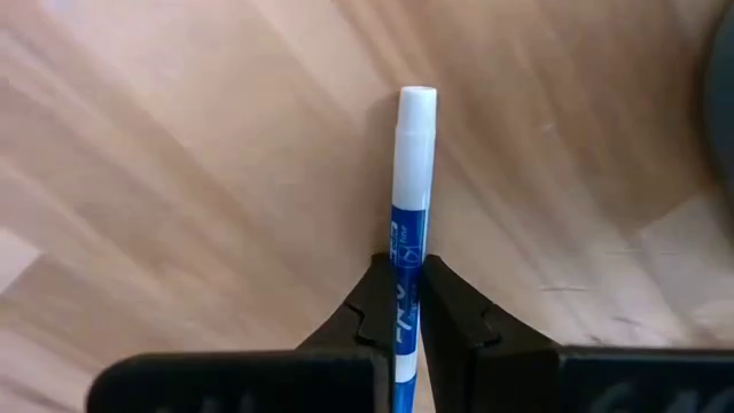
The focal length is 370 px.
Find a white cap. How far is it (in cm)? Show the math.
Pixel: (416, 113)
Edge pixels: (416, 131), (418, 86)
Size in the image = sqrt((418 - 416)^2 + (131 - 86)^2) = 45 px
Physical size: about 1.1 cm
Distance = focal length * physical size / size in the image = 370 * 1.1 / 45 = 9.0 cm
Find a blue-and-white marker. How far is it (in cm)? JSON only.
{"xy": [411, 170], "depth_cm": 9.6}
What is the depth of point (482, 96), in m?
0.097
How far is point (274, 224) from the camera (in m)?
0.107
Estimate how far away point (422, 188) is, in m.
0.098
